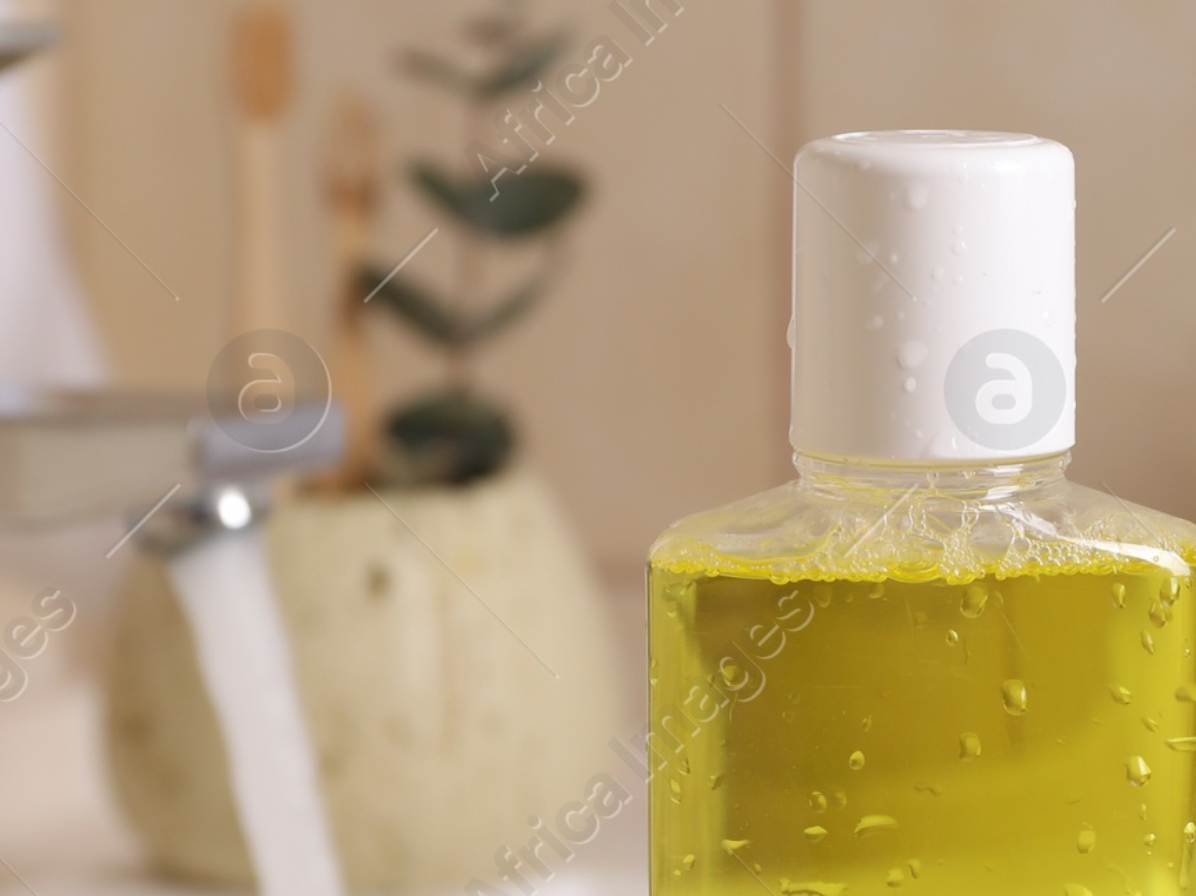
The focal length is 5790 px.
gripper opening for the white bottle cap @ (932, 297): 1.2in
